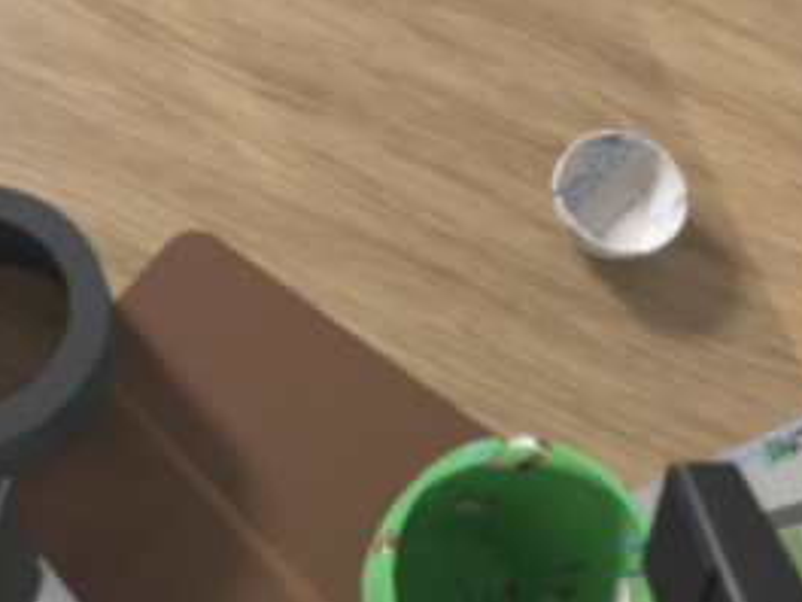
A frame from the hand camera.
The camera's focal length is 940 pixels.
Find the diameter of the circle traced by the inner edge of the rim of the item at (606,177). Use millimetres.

58

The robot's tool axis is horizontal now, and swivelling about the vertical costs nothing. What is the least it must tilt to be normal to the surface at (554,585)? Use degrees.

8

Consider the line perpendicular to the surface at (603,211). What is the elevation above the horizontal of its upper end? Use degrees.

90

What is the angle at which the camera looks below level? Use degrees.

66

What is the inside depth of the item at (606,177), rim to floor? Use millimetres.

21

